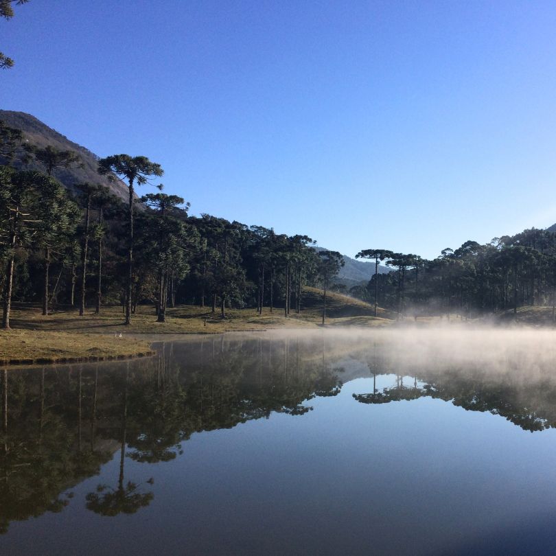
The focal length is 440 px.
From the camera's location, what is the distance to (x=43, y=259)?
5806cm

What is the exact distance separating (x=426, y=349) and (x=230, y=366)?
23.4m

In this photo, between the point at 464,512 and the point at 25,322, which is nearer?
the point at 464,512

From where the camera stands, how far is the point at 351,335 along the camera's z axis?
6856 cm

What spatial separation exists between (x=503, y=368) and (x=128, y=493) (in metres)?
27.5

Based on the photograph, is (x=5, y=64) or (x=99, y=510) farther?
(x=5, y=64)

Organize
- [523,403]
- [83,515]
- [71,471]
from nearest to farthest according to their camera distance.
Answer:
[83,515], [71,471], [523,403]

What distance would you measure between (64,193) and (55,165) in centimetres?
1560

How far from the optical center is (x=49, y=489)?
31.5 feet

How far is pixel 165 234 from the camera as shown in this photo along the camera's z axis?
210 feet

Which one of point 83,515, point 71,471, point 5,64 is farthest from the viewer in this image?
point 5,64

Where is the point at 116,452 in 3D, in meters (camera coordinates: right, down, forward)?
(-4.47, 4.82, 12.20)

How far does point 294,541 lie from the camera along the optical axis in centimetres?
766

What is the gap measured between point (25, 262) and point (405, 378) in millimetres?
68925

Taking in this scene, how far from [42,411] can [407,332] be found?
7008cm

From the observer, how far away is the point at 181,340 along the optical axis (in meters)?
47.6

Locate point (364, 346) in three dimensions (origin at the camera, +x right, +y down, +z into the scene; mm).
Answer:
(9558, 7593, 48531)

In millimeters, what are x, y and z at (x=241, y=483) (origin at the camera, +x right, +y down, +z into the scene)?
(-860, 4816, 10328)

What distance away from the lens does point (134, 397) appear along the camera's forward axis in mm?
18641

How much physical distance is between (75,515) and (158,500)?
1607 millimetres

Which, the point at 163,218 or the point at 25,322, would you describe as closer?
the point at 25,322

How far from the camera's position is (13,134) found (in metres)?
44.5

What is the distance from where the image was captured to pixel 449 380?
2502cm
